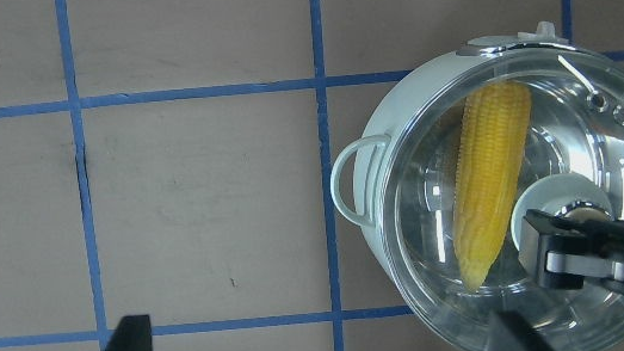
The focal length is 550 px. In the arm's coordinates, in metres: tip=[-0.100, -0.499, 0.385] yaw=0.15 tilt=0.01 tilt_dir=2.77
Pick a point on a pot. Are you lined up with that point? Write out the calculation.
Pot: pixel (389, 148)
Where the gripper would land: (287, 145)
Offset right in the image ≈ 0.073 m
Offset up in the image ≈ 0.014 m
Image right, in the arm's axes = (cos(yaw), sin(yaw)) = (cos(0.15), sin(0.15)) = (0.989, 0.149)
Image up, in the arm's axes = (-sin(yaw), cos(yaw)) = (-0.149, 0.989)
Move = offset right * image right + offset up * image up = 0.073 * (0.989, 0.149) + 0.014 * (-0.149, 0.989) = (0.070, 0.025) m
Goal = tip + move = (-0.100, -0.499) + (0.070, 0.025) = (-0.030, -0.474) m
Length of the move = sqrt(0.070^2 + 0.025^2) = 0.074 m
Lined up (within 0.02 m)? 0.074 >= 0.02, so no
